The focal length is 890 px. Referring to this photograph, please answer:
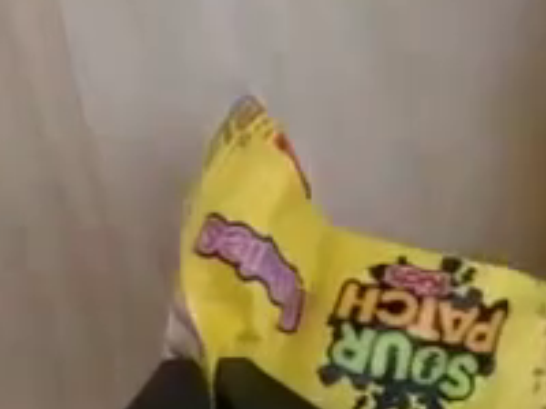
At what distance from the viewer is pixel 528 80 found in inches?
5.78

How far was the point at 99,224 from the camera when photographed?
0.134 m

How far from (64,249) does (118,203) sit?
0.011 meters

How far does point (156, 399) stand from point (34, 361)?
47mm

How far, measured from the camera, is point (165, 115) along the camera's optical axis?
136 millimetres

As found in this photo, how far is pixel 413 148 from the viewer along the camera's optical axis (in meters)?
0.143

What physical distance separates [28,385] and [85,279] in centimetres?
1.9

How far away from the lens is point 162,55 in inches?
5.37

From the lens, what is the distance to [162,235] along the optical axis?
0.136 metres

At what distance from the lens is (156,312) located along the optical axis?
136mm

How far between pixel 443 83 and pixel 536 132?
1.6 centimetres

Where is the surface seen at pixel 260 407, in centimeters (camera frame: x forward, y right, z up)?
(9.1, -0.2, -2.1)

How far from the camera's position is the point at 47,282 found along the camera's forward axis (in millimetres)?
133

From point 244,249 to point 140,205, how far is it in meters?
0.031

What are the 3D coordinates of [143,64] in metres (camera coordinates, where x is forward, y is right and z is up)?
(0.136, -0.020, 0.022)

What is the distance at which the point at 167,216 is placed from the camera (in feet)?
0.447

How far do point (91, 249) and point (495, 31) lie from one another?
71 mm

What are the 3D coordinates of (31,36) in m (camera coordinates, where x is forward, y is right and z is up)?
(0.132, -0.037, 0.026)
